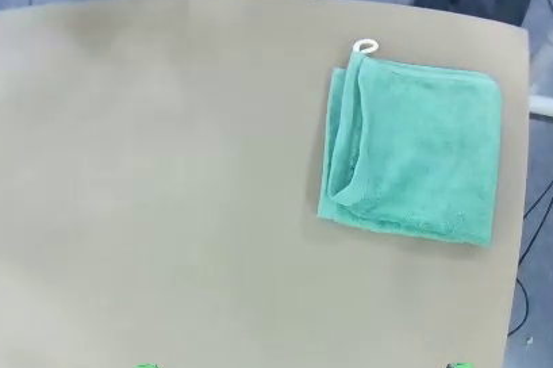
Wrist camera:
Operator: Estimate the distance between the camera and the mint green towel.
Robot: 455 mm.
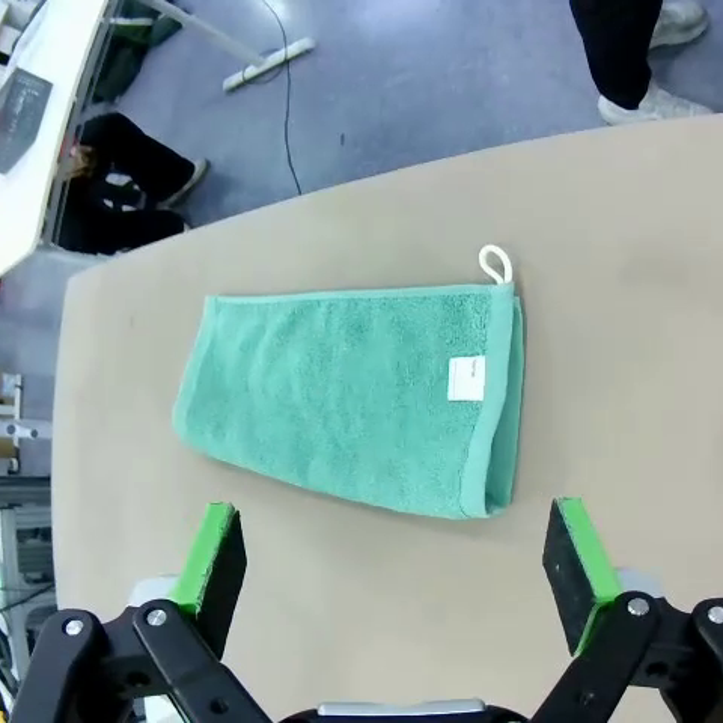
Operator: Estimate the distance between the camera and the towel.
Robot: 444 mm.
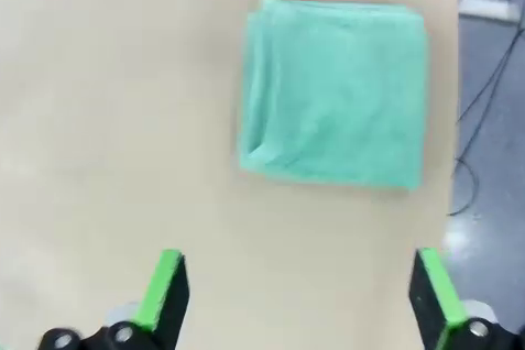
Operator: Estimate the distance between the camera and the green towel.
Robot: 360 mm.
